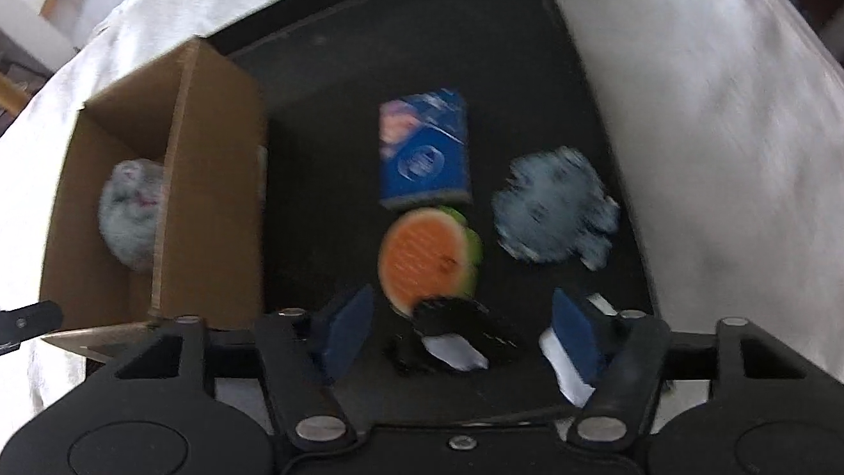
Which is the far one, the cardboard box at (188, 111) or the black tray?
The black tray is farther.
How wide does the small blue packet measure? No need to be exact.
Around 5 centimeters across.
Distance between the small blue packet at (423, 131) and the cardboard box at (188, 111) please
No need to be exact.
Estimated: 14 centimeters.
